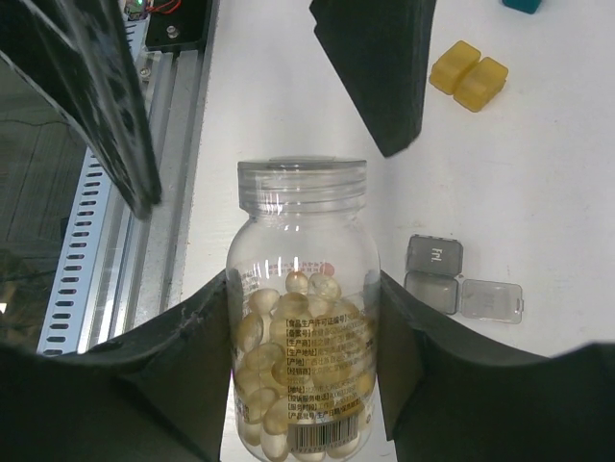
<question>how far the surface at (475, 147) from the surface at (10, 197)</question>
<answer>Straight line: 1509 millimetres.</answer>
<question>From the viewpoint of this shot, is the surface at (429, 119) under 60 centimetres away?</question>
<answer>yes</answer>
